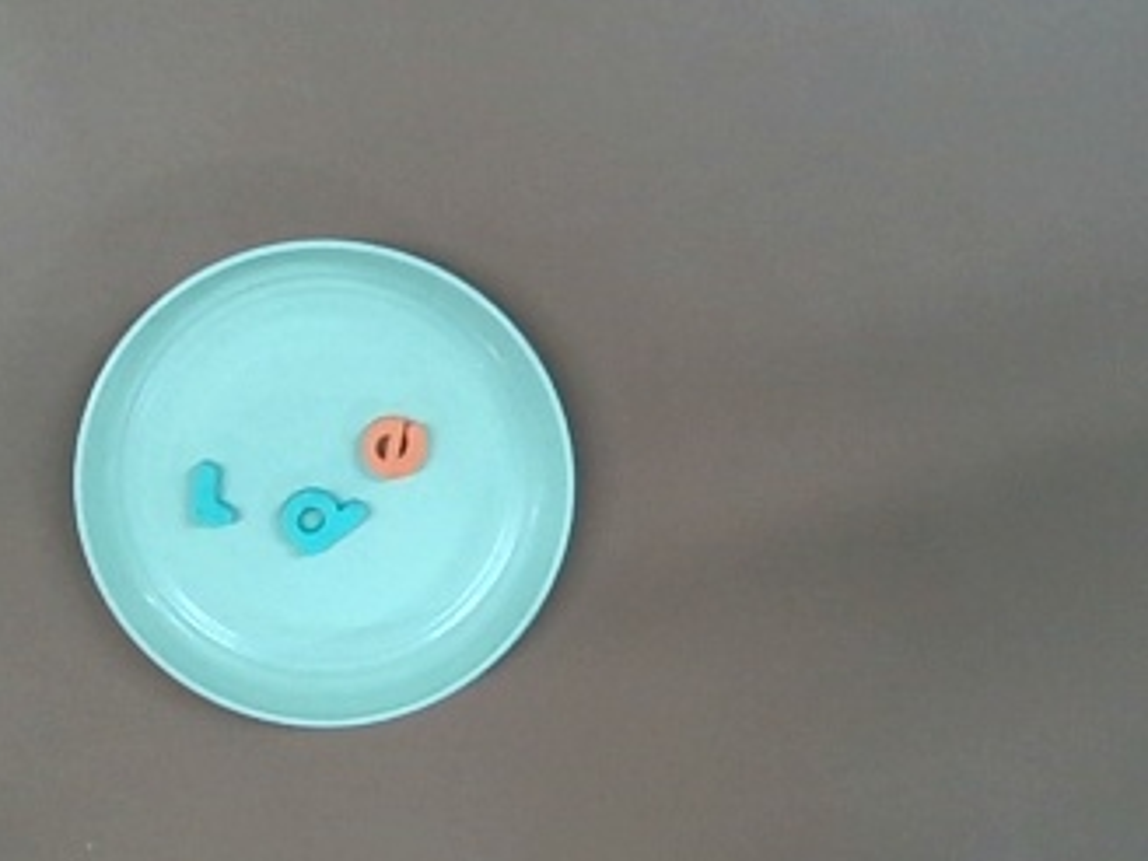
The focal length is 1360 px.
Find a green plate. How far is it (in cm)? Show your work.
Location: (320, 330)
Opposite edges: (75, 484), (575, 484)
Apparent span = 575 - 75 = 500 px
Physical span ≈ 20.0 cm
Depth = focal length · physical span / apparent span = 1360 · 20.0 / 500 = 54.4 cm
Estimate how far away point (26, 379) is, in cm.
55.1
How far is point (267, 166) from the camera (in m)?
0.534
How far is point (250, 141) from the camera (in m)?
0.531
